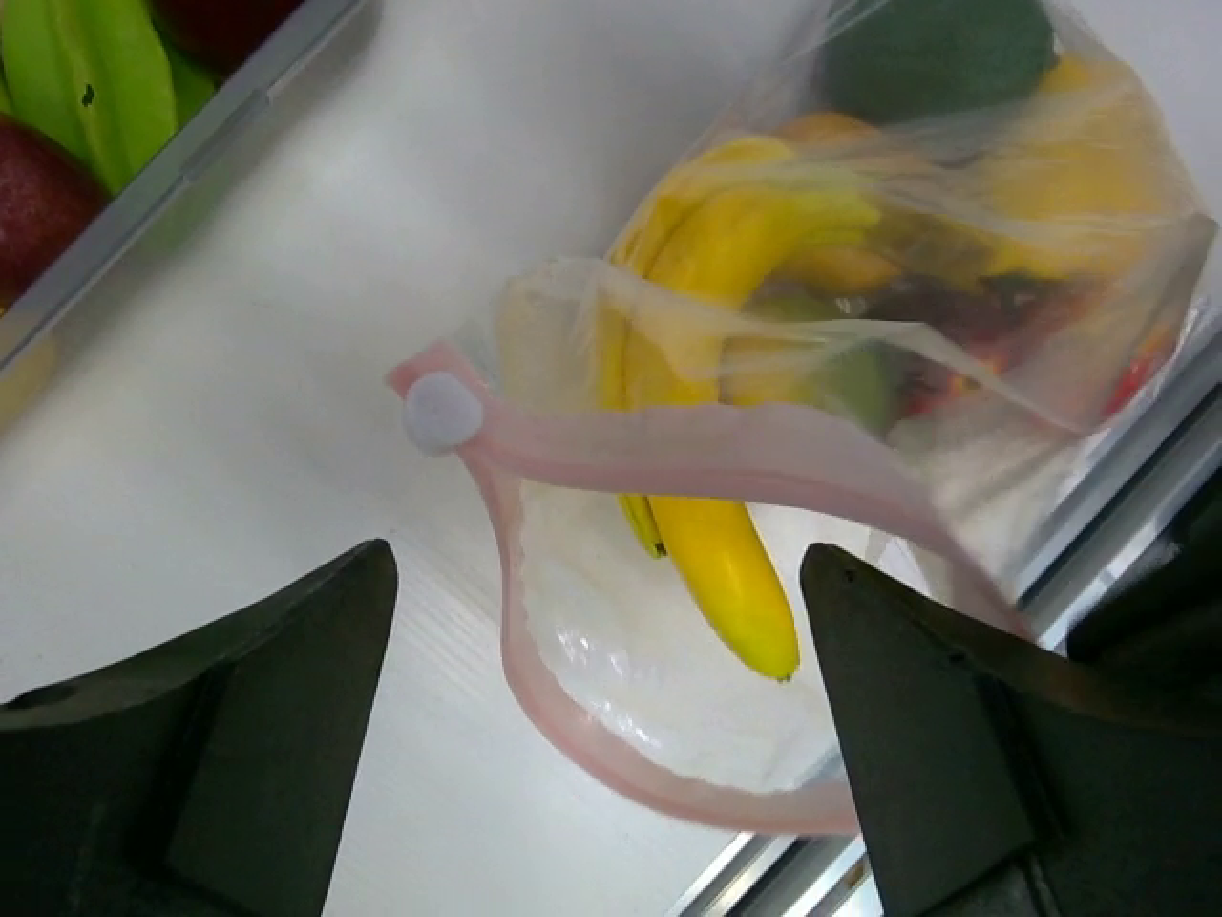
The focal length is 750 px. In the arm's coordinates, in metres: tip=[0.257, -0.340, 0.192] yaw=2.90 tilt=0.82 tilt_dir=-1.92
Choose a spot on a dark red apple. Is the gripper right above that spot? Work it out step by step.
Dark red apple: at (52, 199)
Going straight down, the gripper lands at: (562, 489)
Gap right in the image ≈ -0.159 m
Gap up in the image ≈ 0.095 m
Image right, in the arm's axes = (cos(yaw), sin(yaw)) = (cos(2.90), sin(2.90)) = (-0.971, 0.239)
Image up, in the arm's axes = (-sin(yaw), cos(yaw)) = (-0.239, -0.971)
Move = gap right · image right + gap up · image up = -0.159 · (-0.971, 0.239) + 0.095 · (-0.239, -0.971) = (0.132, -0.130) m
New position = tip + move = (0.257, -0.340) + (0.132, -0.130) = (0.389, -0.470) m
Distance to move = √(0.132² + (-0.130)²) = 0.185 m
Lined up (within 0.02 m)? 0.185 ≥ 0.02, so no
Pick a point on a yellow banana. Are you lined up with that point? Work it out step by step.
Yellow banana: at (739, 234)
Going straight down, the gripper lands at: (562, 489)
Gap right in the image ≈ 0.058 m
Gap up in the image ≈ 0.095 m
Image right, in the arm's axes = (cos(yaw), sin(yaw)) = (cos(2.90), sin(2.90)) = (-0.971, 0.239)
Image up, in the arm's axes = (-sin(yaw), cos(yaw)) = (-0.239, -0.971)
Move = gap right · image right + gap up · image up = 0.058 · (-0.971, 0.239) + 0.095 · (-0.239, -0.971) = (-0.079, -0.078) m
New position = tip + move = (0.257, -0.340) + (-0.079, -0.078) = (0.178, -0.418) m
Distance to move = √((-0.079)² + (-0.078)²) = 0.111 m
Lined up (within 0.02 m)? 0.111 ≥ 0.02, so no
